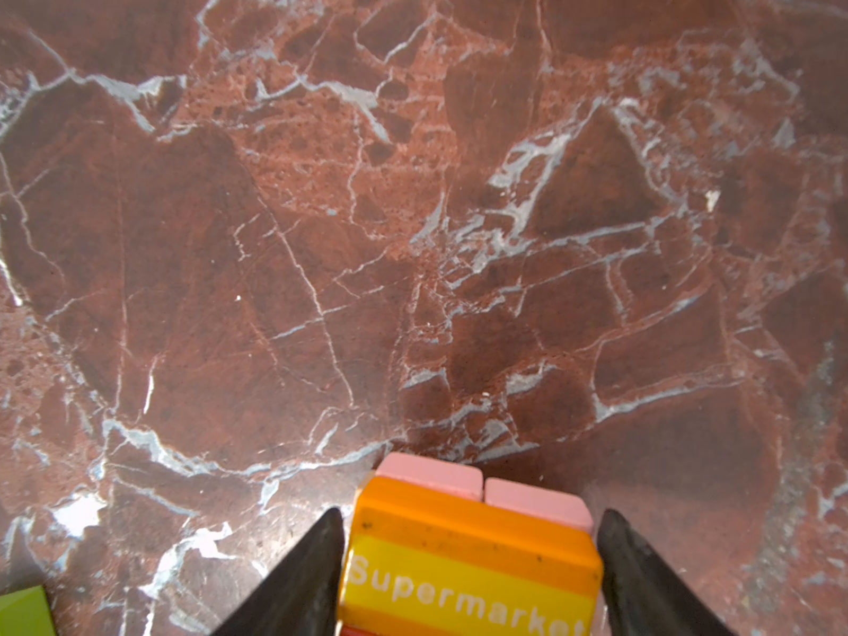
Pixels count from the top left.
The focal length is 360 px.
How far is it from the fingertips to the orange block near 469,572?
It measures 1.4 cm.
